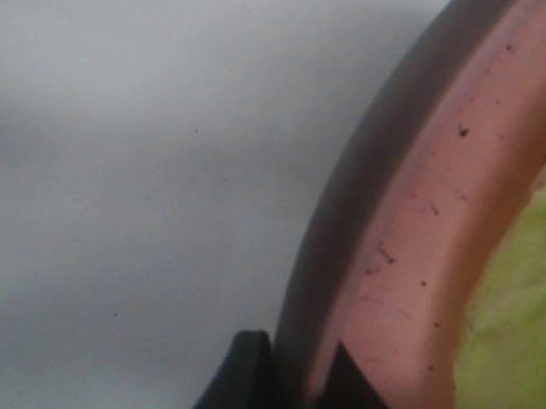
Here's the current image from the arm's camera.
Prompt: Which of these two is further from the camera: the spot at pixel x=441, y=274, the spot at pixel x=137, y=316?
Response: The spot at pixel x=137, y=316.

Prompt: How far is the spot at pixel x=488, y=191 from where the picture was taken?
Response: 116 mm.

Prompt: How far does the spot at pixel x=56, y=322 sit from the spot at pixel x=397, y=292?
Response: 186 mm.

Prompt: What's the depth of the spot at pixel x=56, y=322 in this frame?
Response: 260 mm.

